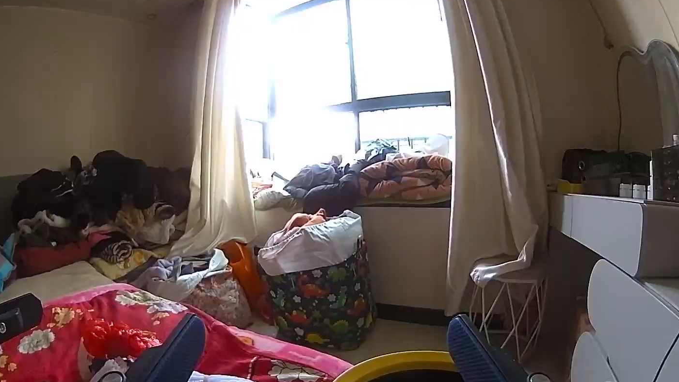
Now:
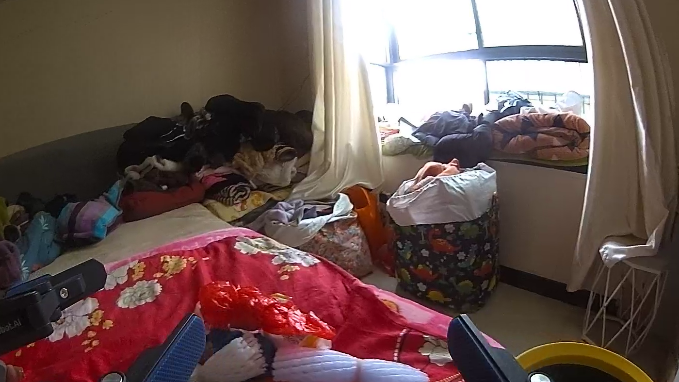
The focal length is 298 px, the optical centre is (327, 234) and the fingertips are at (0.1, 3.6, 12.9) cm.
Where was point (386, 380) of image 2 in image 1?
out of view
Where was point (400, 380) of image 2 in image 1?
out of view
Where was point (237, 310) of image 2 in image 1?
[109, 340]
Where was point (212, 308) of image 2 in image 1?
[91, 340]
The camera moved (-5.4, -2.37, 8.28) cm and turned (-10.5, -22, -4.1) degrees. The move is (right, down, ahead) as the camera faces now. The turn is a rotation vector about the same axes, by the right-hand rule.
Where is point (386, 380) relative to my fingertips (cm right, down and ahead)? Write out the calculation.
Match in image 1: out of view, so can't triangulate
Estimated depth ≈ 24.9 cm
Right of the camera ≈ 5.4 cm
Down from the camera ≈ 13.5 cm
Offset = (right, down, depth) - fingertips = (5.4, 13.5, 24.9) - (0.1, 3.6, 12.9) = (5.3, 9.9, 12.0) cm
Would closing now pinch that exact spot? no
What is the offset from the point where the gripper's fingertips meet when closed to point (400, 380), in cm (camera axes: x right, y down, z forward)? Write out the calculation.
Match in image 1: out of view, so can't triangulate
Estimated depth ≈ 24.9 cm
Right of the camera ≈ 6.9 cm
Down from the camera ≈ 13.7 cm
Offset = (right, down, depth) - fingertips = (6.9, 13.7, 24.9) - (0.1, 3.6, 12.9) = (6.8, 10.1, 12.0) cm
Would closing now pinch that exact spot? no
